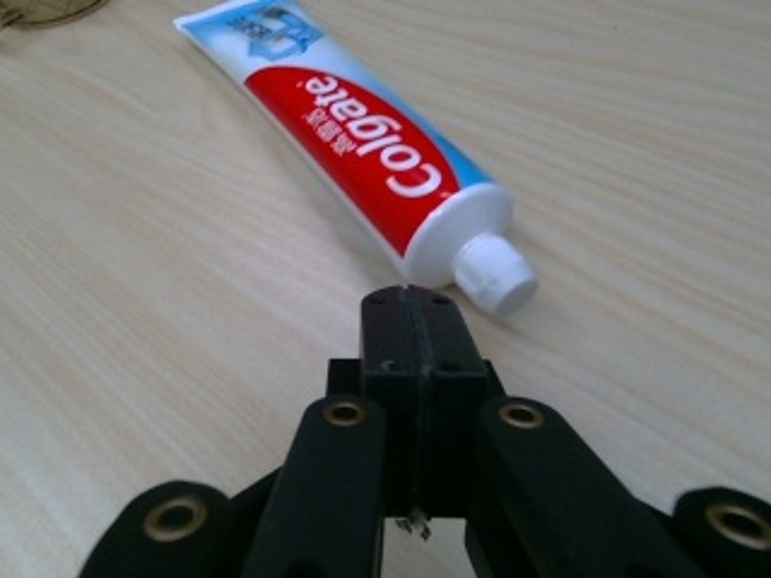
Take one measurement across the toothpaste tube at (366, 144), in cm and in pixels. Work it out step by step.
True span: about 3.5 cm
Opposite edges: (330, 181), (406, 105)
Span in the image = sqrt((406 - 330)^2 + (181 - 105)^2) = 107 px
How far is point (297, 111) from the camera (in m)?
0.177
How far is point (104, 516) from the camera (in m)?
0.137
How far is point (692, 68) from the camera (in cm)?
21.5
